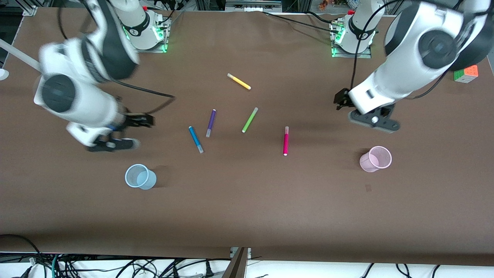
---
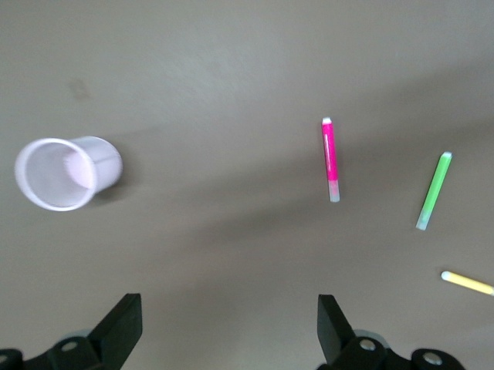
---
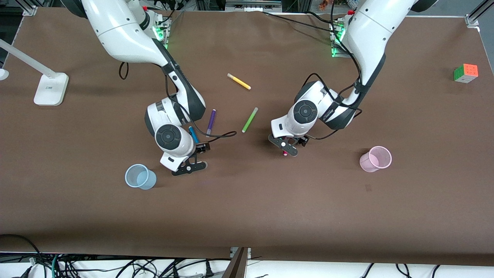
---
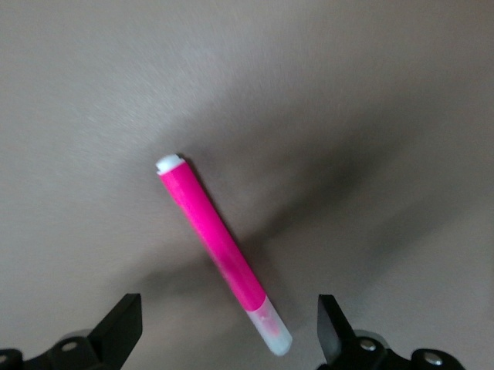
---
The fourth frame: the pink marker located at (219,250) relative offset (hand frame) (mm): left by 5 / up by 30 / back by 4
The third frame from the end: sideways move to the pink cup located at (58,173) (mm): left by 255
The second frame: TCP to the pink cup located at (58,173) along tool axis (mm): 252
